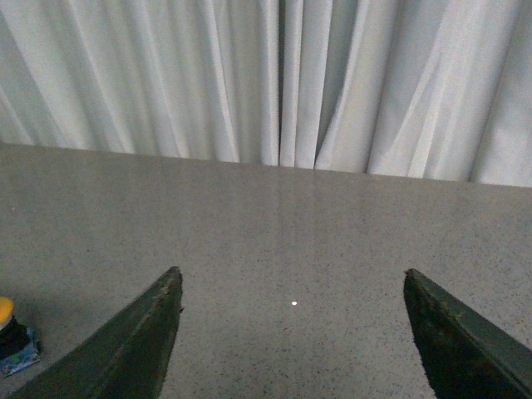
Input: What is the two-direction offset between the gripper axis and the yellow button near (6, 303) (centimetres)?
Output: left 24.9 cm and down 16.3 cm
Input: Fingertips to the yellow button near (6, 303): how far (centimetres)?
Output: 32.9 cm
